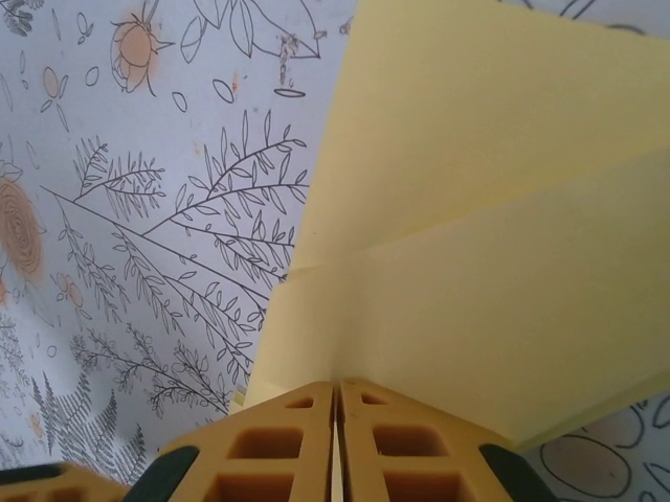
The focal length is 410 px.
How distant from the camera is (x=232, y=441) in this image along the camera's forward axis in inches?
2.60

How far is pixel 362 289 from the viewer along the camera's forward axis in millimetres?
81

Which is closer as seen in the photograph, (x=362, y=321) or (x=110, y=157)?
(x=362, y=321)

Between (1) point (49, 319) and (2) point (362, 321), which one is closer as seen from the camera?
(2) point (362, 321)

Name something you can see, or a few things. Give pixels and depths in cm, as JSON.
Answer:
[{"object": "yellow paper", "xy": [470, 261], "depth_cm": 6.7}]

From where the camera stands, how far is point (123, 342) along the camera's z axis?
0.15m

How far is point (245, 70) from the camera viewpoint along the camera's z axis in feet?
0.29

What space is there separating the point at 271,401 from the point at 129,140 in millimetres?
84

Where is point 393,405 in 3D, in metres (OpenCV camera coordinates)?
(0.011, 0.029, 0.078)

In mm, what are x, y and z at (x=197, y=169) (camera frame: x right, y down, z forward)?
(-35, -20, 103)

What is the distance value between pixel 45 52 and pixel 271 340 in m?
0.12

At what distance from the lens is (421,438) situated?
7.2cm

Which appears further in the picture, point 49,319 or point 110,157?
point 49,319

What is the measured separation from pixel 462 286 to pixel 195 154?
7.2 centimetres

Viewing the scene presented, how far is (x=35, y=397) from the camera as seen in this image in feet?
0.72

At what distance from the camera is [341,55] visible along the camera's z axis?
0.07 meters

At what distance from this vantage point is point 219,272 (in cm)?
10.8

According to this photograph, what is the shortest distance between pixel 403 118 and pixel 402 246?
22 mm
